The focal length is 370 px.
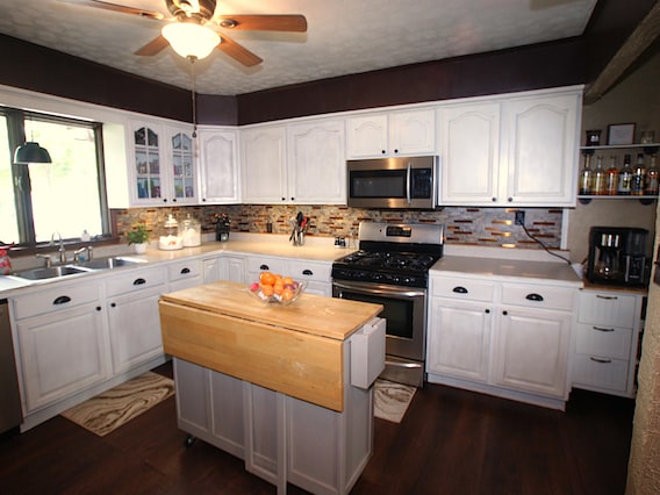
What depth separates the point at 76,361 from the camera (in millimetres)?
2621

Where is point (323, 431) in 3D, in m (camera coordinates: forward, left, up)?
(1.75, 0.03, -0.86)

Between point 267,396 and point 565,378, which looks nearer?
point 267,396

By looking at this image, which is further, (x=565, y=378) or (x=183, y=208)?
(x=183, y=208)

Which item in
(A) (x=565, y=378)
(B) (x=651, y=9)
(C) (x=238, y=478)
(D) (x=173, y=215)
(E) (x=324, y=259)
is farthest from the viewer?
(D) (x=173, y=215)

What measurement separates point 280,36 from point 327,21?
0.38 metres

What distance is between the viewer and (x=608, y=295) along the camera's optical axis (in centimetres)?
254

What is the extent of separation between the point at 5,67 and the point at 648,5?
3.65 m

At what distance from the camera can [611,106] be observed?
280cm

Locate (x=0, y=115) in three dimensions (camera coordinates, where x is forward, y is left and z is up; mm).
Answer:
(2765, 2464, 986)

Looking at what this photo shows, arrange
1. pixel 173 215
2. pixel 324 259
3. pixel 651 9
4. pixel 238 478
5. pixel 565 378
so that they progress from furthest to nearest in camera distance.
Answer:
pixel 173 215
pixel 324 259
pixel 565 378
pixel 238 478
pixel 651 9

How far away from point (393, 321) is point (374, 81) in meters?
2.13

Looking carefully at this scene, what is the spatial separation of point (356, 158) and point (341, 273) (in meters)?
1.11

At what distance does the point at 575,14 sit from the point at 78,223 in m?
4.12

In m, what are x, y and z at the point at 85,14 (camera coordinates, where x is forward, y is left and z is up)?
(2.25, 1.48, 1.41)

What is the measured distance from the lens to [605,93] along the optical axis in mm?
2818

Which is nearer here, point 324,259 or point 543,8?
point 543,8

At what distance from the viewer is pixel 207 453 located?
2.19 meters

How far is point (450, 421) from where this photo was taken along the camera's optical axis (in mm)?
2518

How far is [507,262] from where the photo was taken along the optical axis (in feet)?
10.3

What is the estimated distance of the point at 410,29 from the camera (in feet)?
8.37

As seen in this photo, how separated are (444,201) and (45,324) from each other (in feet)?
10.1

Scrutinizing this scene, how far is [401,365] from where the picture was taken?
298cm
